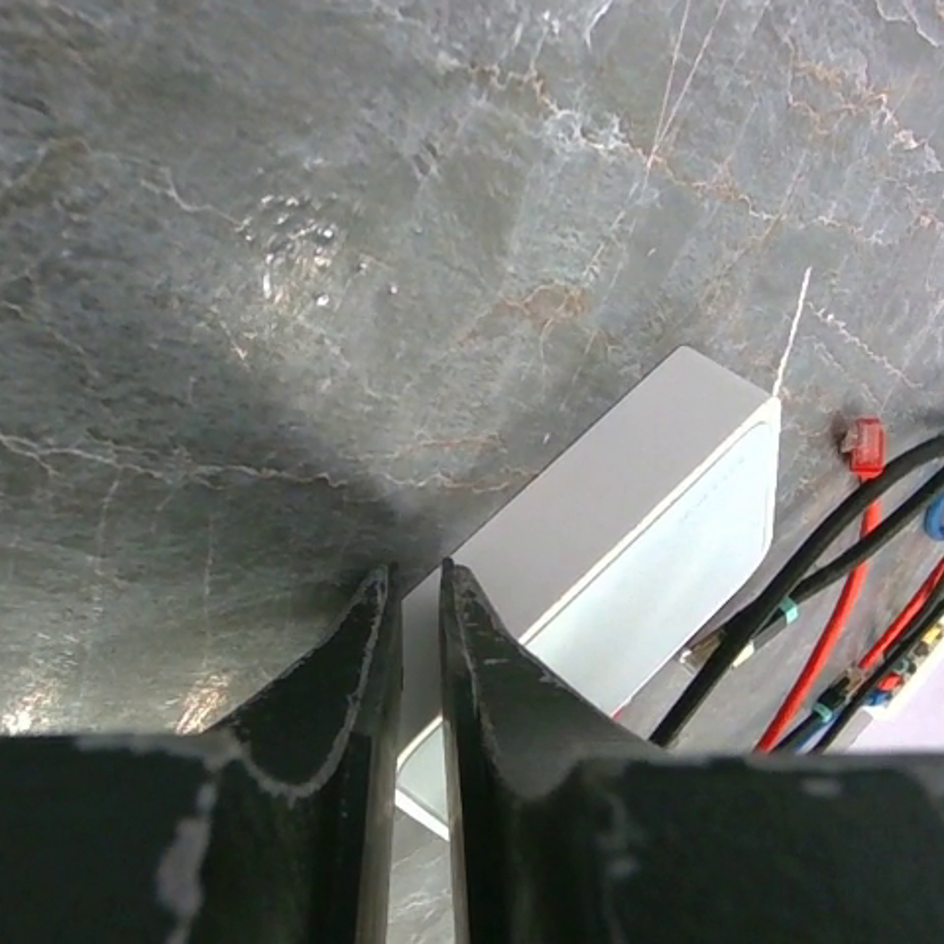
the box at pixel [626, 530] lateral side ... Right
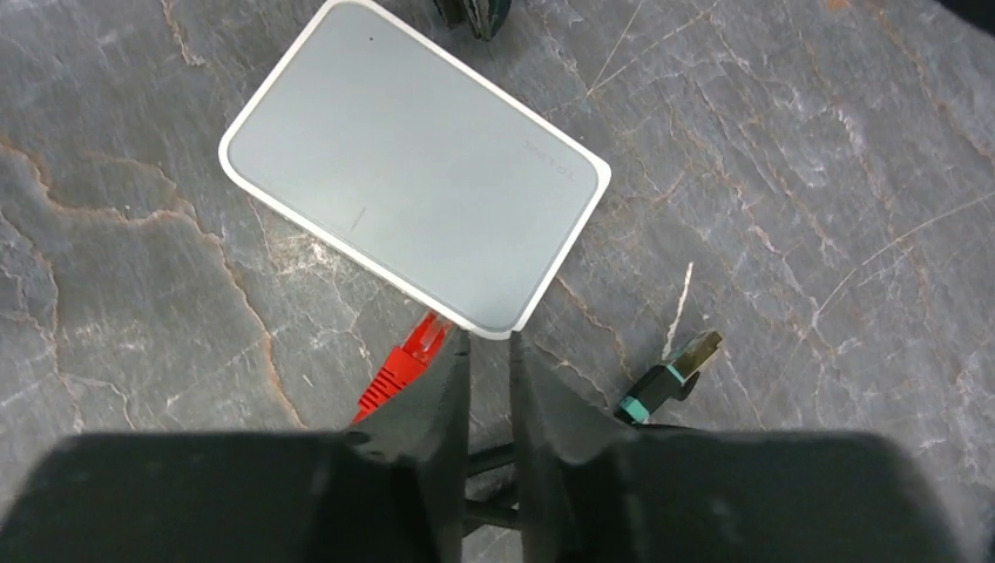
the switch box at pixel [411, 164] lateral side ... Left
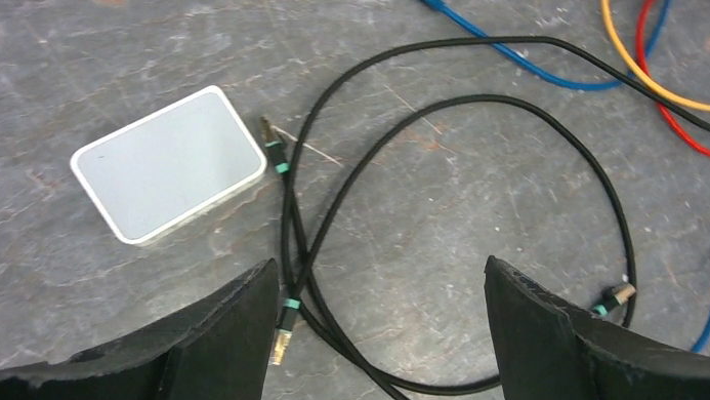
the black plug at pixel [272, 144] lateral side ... Left
